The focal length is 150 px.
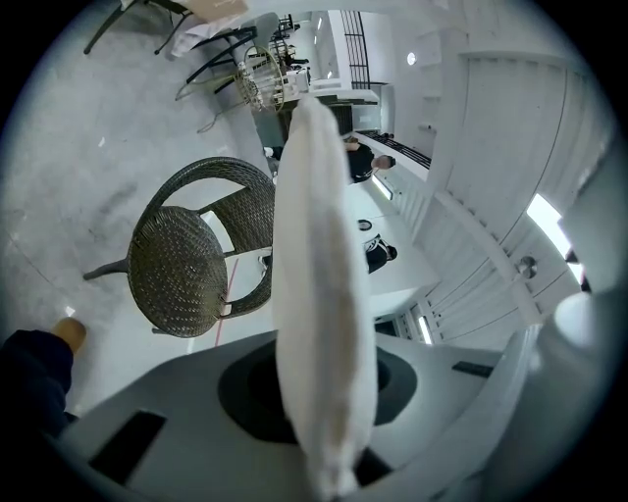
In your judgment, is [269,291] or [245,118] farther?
[245,118]

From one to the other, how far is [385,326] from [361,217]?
3.140 meters

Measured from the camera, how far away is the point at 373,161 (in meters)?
1.500

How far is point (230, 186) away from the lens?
1.166m

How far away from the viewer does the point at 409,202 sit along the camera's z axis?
2.576 m

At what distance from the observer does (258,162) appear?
143.8 cm

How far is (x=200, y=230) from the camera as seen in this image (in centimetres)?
43.3

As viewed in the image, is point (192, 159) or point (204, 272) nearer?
point (204, 272)

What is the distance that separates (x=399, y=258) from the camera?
2.352 meters

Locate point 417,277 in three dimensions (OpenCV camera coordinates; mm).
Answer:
(1706, 480, 2078)

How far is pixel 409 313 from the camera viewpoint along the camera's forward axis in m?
2.967

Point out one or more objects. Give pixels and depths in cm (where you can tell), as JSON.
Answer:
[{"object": "cushion", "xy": [319, 283]}, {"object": "chair", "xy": [183, 270], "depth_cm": 33.5}]

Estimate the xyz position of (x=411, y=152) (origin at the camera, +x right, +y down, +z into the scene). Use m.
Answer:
(2.649, -2.553, 3.094)

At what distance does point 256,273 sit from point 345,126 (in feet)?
19.761

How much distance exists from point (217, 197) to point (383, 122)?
7007 mm

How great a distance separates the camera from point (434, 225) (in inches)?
78.37

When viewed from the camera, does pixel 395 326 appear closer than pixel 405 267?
No

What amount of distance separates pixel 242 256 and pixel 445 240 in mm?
2702
